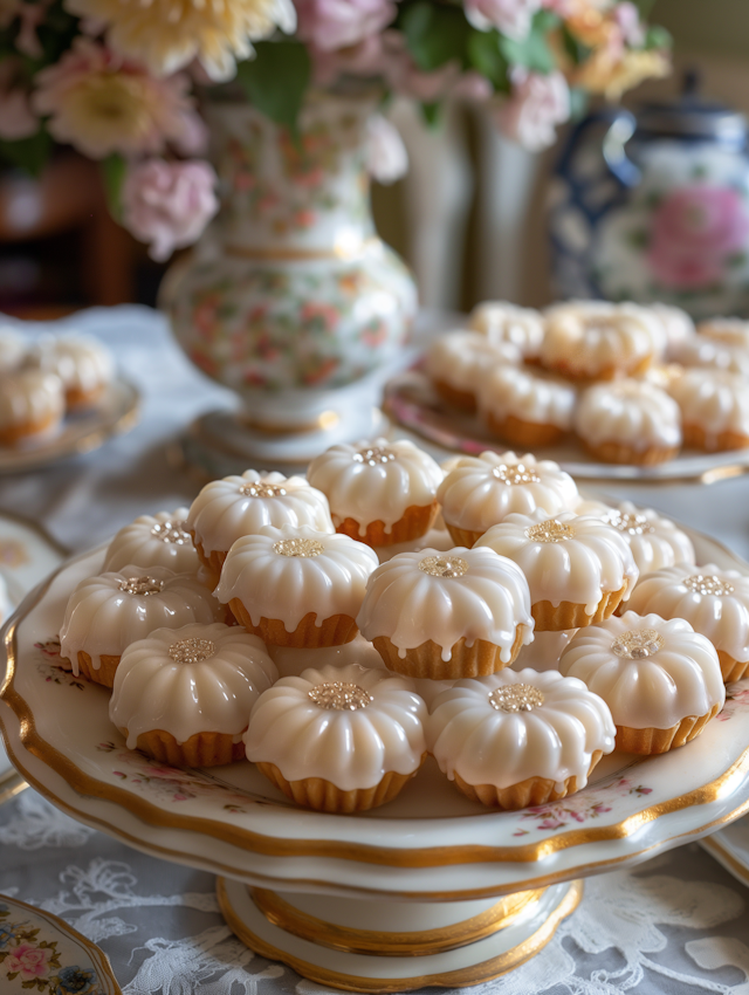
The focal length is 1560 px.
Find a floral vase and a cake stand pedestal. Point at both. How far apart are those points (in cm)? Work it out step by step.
Floral vase: pixel (293, 281), depth: about 88.6 cm
Cake stand pedestal: pixel (396, 934), depth: about 57.7 cm
Gap in the image plane: about 28.9 cm
Depth gap = 88.6 - 57.7 = 30.9 cm
Straight-line distance = sqrt(gap in the image plane^2 + depth gap^2) = sqrt(28.9^2 + 30.9^2) = 42.3 cm
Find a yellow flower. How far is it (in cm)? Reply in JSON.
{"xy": [620, 70], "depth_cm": 96.9}
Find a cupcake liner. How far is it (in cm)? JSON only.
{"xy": [335, 795], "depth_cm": 53.5}
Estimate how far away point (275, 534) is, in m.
0.59
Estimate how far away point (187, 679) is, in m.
0.56
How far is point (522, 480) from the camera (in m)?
0.63
